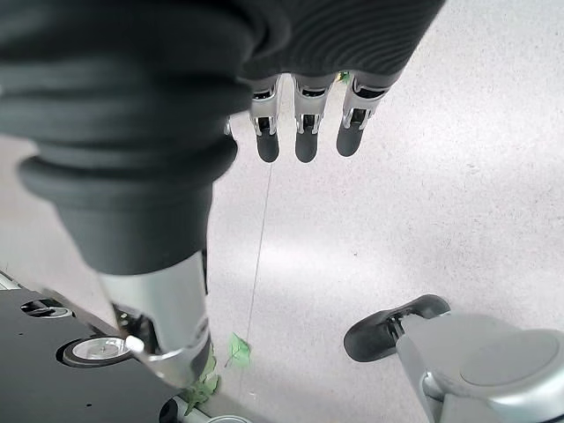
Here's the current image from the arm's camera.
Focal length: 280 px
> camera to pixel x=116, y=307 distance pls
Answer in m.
~0.067 m
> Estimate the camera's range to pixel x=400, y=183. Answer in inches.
~22.0 in
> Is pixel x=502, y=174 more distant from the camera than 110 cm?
no
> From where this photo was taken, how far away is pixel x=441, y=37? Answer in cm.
~54.3 cm
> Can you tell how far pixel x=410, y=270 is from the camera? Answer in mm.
~531 mm
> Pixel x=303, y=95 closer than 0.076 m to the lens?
no
